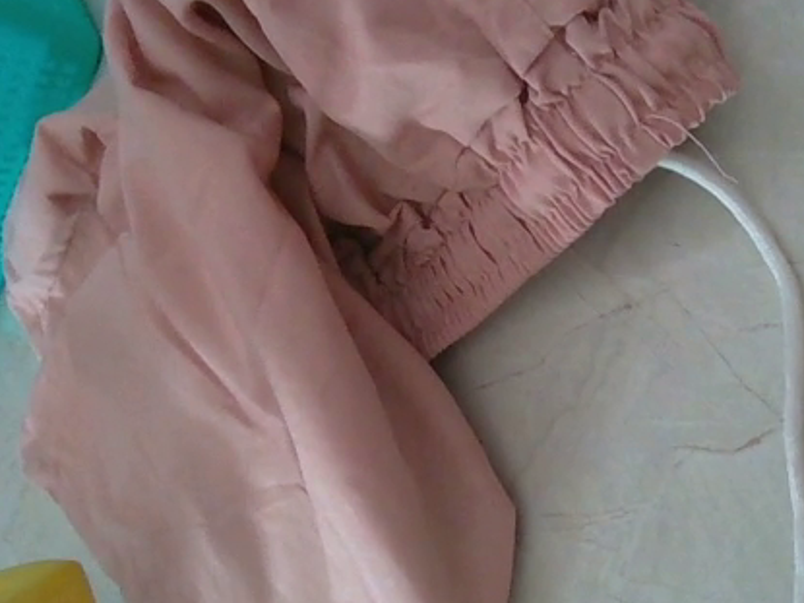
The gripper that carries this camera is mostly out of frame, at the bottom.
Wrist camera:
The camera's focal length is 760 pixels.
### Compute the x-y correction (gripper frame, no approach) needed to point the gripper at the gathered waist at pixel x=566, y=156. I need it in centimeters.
2.5 centimeters right, then 2.2 centimeters up.

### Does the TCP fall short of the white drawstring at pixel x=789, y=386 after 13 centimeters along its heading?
No.

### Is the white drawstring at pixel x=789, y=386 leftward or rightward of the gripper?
Right.

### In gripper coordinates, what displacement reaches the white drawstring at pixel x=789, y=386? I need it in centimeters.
8.6 centimeters right, then 3.5 centimeters down, then 10.4 centimeters forward.

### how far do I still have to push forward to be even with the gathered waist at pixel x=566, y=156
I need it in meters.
0.125 meters.

